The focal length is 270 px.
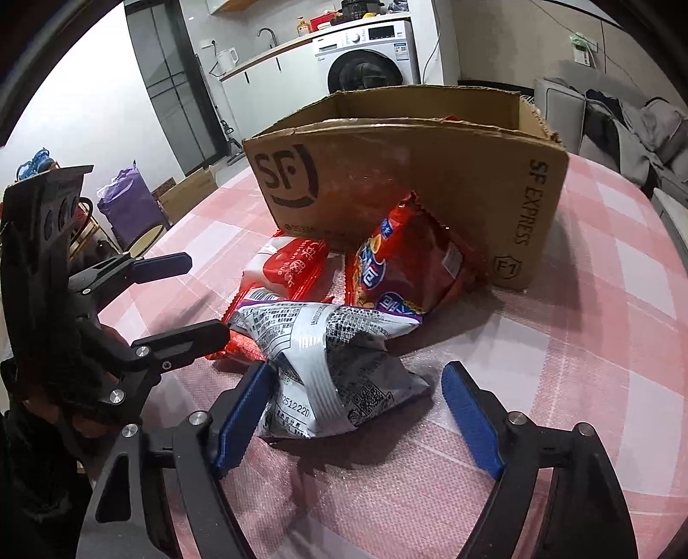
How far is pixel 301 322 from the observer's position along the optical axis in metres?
0.116

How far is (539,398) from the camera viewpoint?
0.415 ft

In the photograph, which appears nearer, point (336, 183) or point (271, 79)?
point (336, 183)

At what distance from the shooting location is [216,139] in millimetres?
2170

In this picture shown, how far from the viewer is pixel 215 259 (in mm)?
280

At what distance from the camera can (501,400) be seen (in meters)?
0.133

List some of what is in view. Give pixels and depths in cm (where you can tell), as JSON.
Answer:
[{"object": "crisp bag", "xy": [409, 271], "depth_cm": 14.7}, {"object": "table", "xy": [602, 310]}, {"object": "cardboard box", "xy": [413, 181], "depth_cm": 14.6}, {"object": "silver bag", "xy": [327, 366], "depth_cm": 10.4}]

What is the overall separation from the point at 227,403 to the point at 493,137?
6.47 inches

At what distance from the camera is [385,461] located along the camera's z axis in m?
0.127

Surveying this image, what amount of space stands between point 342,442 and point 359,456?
0.013 meters

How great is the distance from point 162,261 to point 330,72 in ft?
6.121

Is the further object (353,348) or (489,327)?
(489,327)

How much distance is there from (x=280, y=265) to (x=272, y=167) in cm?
7.8

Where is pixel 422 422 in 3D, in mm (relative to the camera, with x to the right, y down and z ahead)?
(38, 71, 137)

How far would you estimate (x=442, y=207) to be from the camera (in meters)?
0.150

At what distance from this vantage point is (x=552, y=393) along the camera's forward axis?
12.5 centimetres

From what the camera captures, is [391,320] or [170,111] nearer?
[391,320]

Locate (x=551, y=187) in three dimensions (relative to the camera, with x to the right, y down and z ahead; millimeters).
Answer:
(102, -58, 101)
